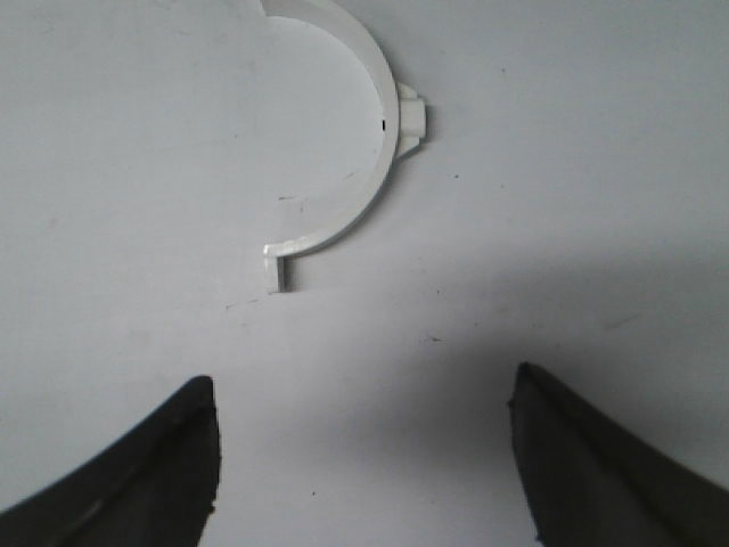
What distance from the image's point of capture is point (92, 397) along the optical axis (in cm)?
26.0

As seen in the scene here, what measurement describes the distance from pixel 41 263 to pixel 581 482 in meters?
0.26

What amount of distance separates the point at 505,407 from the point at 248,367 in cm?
11.9

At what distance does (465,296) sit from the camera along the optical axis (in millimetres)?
261

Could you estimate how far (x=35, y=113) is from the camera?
0.884 ft

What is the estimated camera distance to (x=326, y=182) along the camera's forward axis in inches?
10.48

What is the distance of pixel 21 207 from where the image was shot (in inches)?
10.48

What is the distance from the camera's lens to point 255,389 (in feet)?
0.85

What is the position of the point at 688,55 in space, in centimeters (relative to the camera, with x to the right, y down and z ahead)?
(15.5, -9.7, 26.8)

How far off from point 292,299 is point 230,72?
0.11 meters

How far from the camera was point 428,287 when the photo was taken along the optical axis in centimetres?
26.2

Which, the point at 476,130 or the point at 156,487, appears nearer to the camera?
the point at 156,487

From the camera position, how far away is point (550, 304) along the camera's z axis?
10.25 inches

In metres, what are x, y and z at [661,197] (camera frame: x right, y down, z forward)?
(0.140, -0.029, 0.263)

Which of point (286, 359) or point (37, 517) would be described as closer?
point (37, 517)

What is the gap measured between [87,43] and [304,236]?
0.14 metres

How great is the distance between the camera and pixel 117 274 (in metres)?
0.26

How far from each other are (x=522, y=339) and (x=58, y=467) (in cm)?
22.0

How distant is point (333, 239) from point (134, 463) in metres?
0.18

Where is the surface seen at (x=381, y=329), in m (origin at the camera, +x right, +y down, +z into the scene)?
(0.009, 0.032, 0.260)
